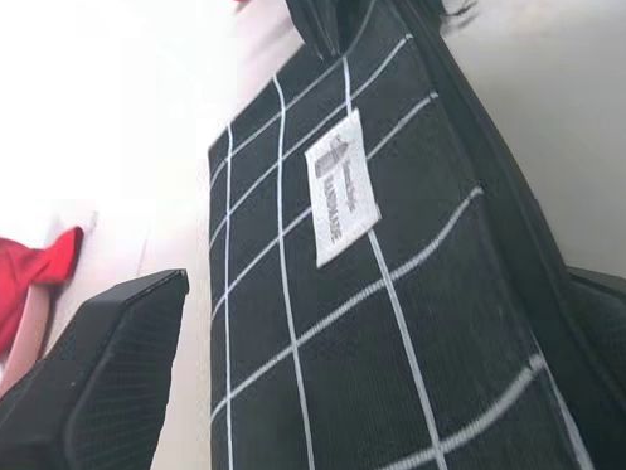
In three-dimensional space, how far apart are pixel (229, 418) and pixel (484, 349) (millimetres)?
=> About 89 millimetres, straight-line.
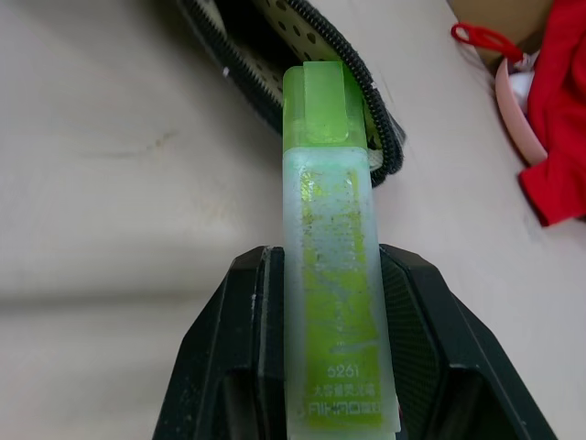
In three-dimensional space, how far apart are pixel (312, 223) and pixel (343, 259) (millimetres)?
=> About 12 millimetres, straight-line.
